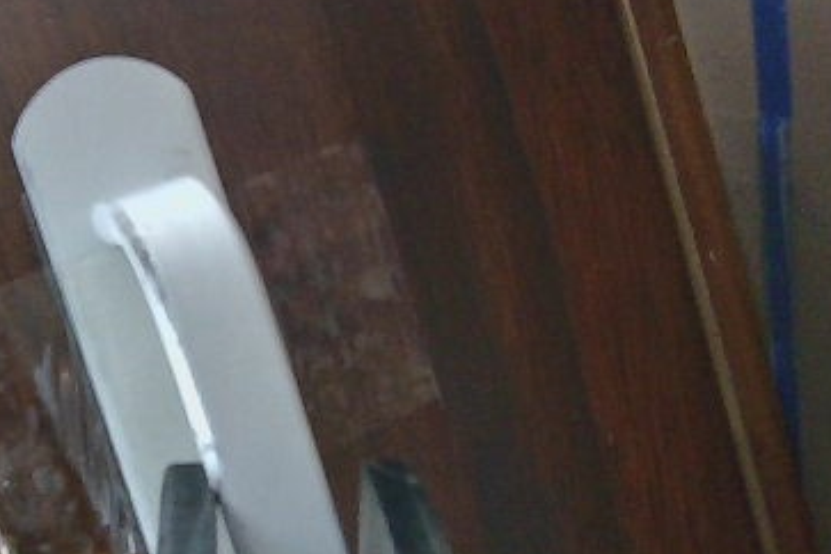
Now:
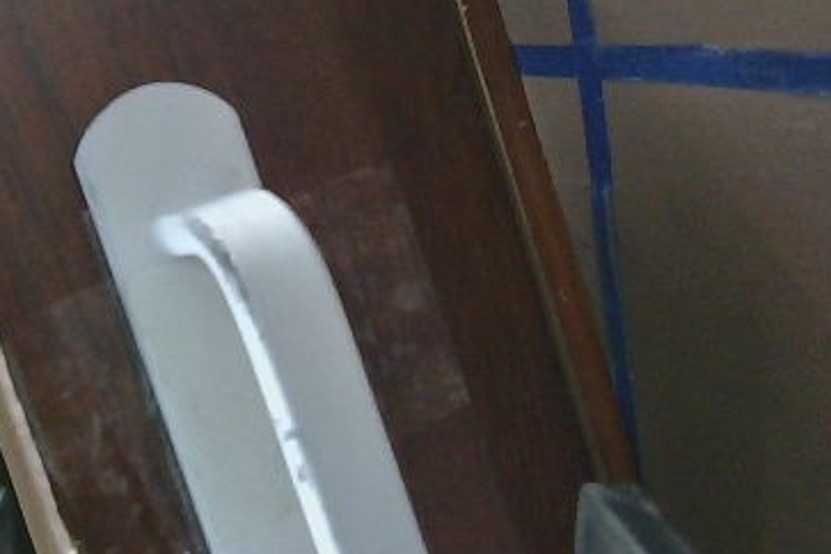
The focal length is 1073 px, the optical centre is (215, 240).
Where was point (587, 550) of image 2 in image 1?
on the gripper
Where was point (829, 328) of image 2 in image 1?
out of view
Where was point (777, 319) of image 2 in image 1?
out of view
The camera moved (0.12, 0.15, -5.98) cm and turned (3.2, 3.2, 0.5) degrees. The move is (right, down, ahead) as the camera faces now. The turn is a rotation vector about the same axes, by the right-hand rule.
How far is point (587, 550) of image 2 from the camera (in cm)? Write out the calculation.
Same point in image 1: it moves with the camera, so can't triangulate
Depth ≈ 14.1 cm
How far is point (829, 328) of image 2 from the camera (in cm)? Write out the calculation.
Same point in image 1: out of view, so can't triangulate
Depth ≈ 25.3 cm
